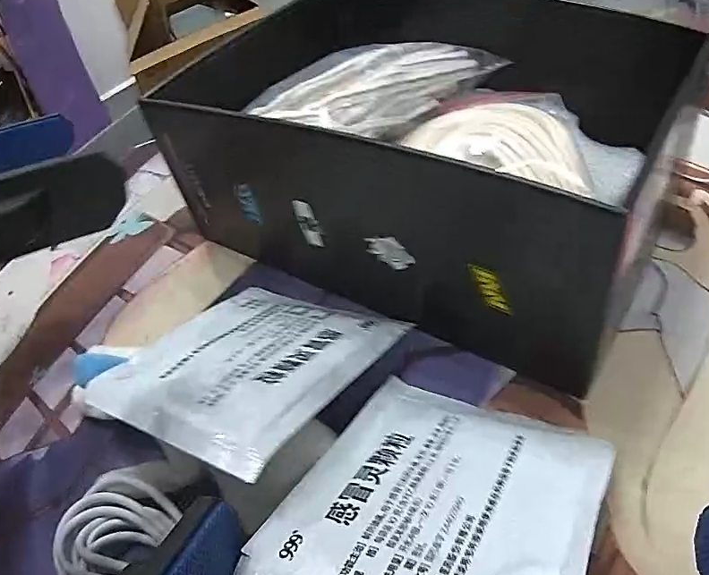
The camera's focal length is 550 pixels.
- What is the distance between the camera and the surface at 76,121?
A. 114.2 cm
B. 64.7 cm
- A
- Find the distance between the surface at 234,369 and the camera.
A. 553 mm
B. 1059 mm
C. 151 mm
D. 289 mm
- C
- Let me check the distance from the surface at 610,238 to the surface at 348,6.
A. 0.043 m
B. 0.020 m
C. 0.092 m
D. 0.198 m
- D
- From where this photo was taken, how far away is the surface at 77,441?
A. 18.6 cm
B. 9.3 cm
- A
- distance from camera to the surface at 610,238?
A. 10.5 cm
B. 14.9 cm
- A
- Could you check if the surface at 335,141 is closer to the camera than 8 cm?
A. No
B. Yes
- A
